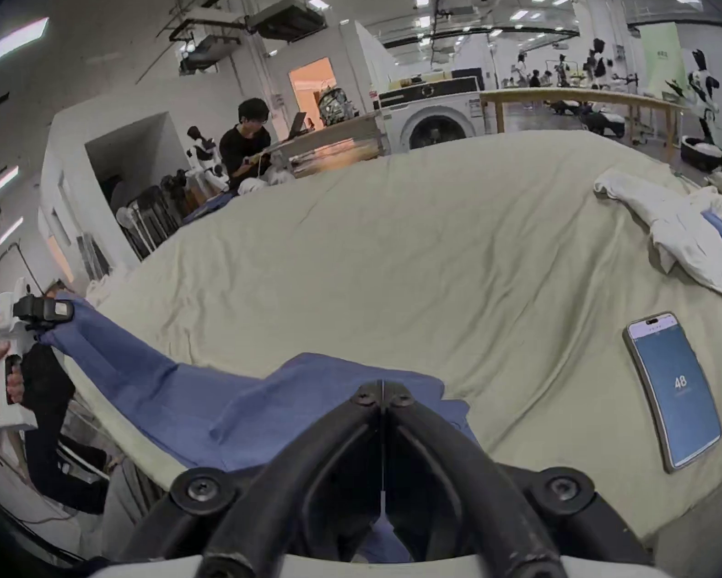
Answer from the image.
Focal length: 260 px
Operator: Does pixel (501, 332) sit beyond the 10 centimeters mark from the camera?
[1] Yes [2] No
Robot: [1] Yes
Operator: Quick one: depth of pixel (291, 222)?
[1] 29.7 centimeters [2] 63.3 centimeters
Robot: [2] 63.3 centimeters
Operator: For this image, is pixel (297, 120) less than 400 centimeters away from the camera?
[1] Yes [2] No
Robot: [1] Yes
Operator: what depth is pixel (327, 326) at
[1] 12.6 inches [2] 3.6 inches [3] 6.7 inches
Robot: [1] 12.6 inches
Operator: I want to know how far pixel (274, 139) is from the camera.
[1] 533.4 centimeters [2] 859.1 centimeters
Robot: [1] 533.4 centimeters
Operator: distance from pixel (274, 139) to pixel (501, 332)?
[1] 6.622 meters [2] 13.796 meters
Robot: [1] 6.622 meters
